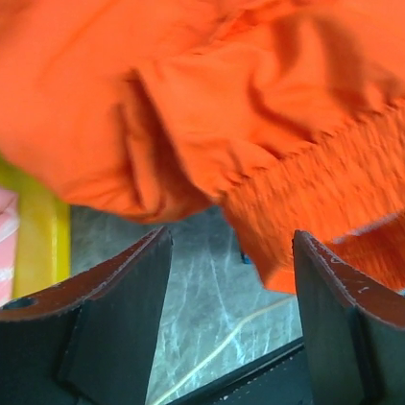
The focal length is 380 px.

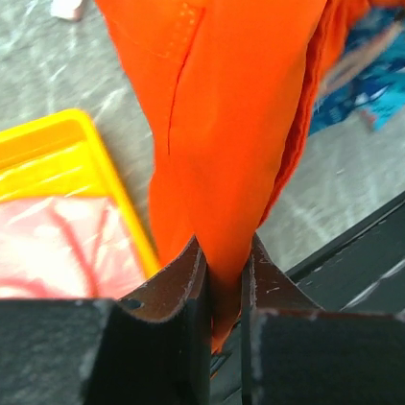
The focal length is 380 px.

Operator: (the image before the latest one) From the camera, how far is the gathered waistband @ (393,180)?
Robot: Around 174 millimetres.
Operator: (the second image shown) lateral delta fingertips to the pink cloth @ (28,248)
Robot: Roughly 229 millimetres left for the pink cloth @ (28,248).
